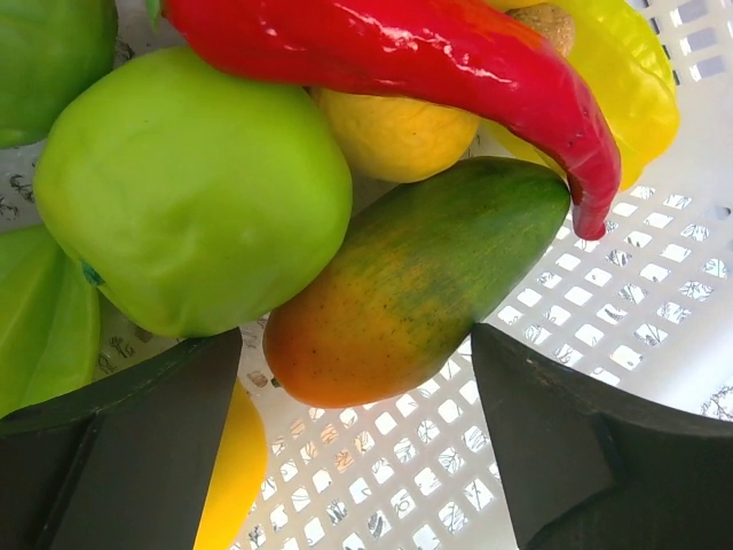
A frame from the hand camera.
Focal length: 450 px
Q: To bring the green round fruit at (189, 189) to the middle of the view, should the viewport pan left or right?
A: left
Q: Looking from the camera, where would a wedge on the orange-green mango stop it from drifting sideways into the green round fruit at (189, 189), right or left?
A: left
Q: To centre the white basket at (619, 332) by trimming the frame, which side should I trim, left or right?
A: left
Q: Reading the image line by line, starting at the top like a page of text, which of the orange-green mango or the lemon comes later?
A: the orange-green mango
